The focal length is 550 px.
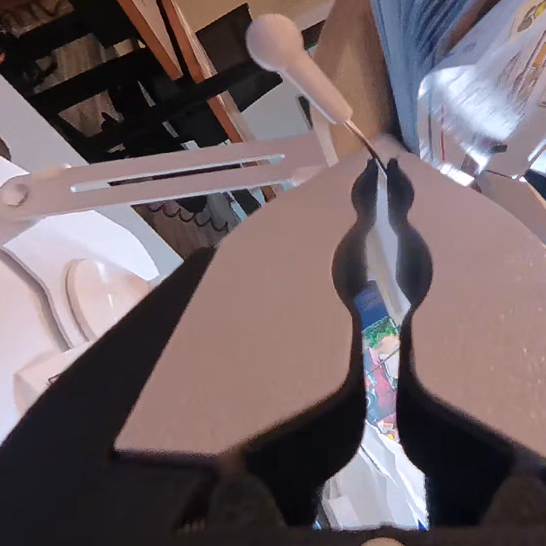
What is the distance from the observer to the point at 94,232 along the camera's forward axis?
13.56 inches

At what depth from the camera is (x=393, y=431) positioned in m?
0.680

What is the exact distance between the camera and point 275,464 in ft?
0.236

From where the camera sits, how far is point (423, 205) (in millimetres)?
103

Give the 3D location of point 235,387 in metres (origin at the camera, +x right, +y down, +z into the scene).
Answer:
(-0.004, 0.014, 0.076)

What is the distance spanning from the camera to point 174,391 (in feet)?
0.254

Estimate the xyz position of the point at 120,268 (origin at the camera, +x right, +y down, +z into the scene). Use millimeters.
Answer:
(-84, -6, 349)

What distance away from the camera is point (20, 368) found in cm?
23.0

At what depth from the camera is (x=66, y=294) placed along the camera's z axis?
27.6 centimetres

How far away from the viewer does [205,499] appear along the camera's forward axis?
0.219 feet

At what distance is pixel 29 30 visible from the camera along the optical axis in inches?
70.07
